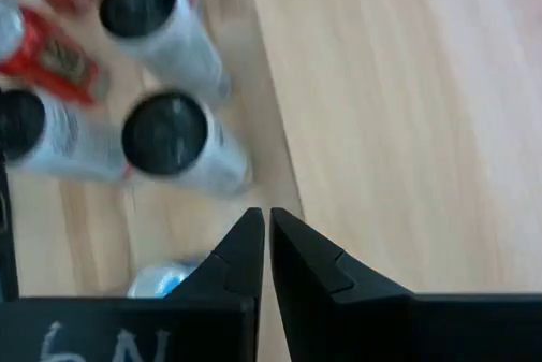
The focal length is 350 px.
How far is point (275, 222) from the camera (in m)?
0.094
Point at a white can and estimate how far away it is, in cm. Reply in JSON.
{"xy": [39, 136], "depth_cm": 21.9}
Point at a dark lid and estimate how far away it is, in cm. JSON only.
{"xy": [165, 126], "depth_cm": 20.1}
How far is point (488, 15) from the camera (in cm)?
27.8
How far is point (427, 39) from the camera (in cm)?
28.5
